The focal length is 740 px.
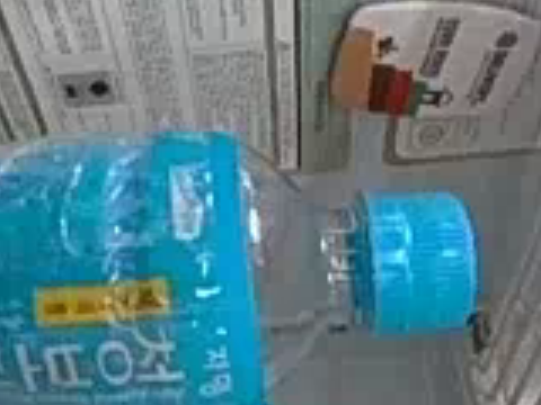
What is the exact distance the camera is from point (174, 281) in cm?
13.0

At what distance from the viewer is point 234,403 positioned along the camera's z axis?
0.454 ft

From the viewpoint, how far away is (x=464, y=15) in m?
0.26

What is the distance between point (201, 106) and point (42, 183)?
155 mm

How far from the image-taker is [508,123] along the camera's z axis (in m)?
0.30

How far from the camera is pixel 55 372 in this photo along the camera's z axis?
133 mm

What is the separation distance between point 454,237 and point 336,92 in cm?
14.2

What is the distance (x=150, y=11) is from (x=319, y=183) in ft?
0.36

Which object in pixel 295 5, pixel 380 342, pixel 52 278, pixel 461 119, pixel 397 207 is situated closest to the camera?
pixel 52 278

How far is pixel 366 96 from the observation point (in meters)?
0.28

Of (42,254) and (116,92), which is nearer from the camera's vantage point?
(42,254)

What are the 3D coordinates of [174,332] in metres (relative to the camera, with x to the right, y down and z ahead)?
(-0.018, 0.024, 0.130)

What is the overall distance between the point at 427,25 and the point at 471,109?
48mm

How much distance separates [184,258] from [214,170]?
1.9cm

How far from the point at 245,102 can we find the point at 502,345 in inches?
7.57

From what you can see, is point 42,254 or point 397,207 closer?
point 42,254

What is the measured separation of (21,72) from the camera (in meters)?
0.27

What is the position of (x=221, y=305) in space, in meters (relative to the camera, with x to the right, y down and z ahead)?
(-0.009, 0.019, 0.130)

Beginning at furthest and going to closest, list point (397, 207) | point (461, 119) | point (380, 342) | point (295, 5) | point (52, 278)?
point (380, 342) > point (461, 119) > point (295, 5) > point (397, 207) > point (52, 278)

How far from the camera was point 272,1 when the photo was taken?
0.26 meters

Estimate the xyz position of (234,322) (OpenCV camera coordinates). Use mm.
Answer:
(-7, 22, 131)

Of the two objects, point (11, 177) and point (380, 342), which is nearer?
point (11, 177)

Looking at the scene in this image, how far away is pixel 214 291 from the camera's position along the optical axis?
130 millimetres
